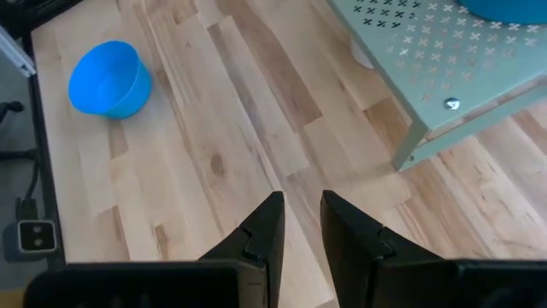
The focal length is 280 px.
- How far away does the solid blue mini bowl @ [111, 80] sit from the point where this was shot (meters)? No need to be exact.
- roughly 0.45 m
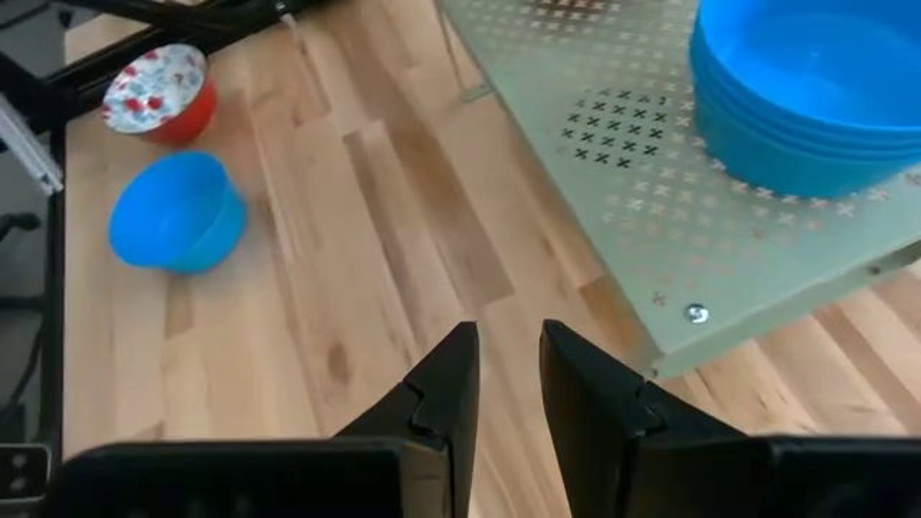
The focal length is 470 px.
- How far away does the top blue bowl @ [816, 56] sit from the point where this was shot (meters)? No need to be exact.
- roughly 0.22 m
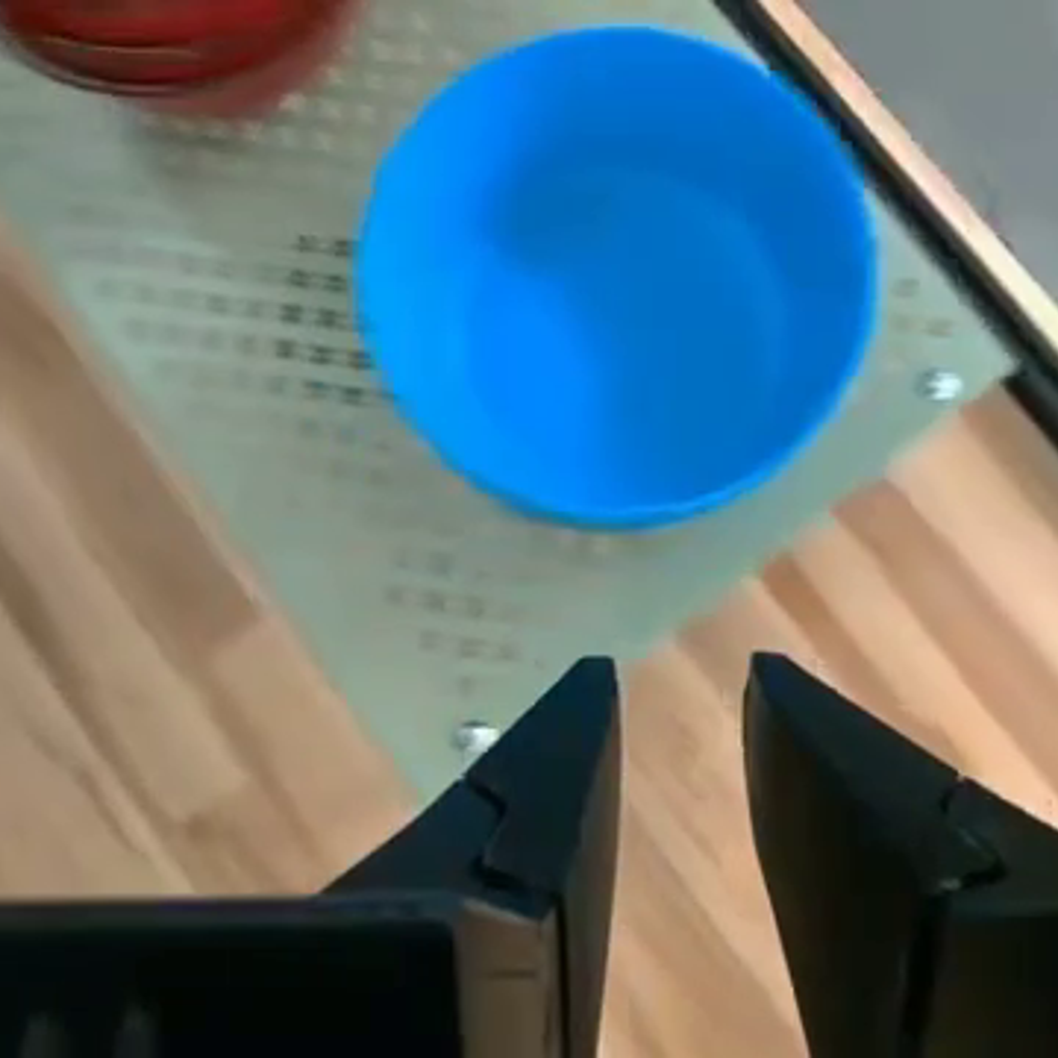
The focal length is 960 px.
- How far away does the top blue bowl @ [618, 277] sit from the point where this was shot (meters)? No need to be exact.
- roughly 0.26 m
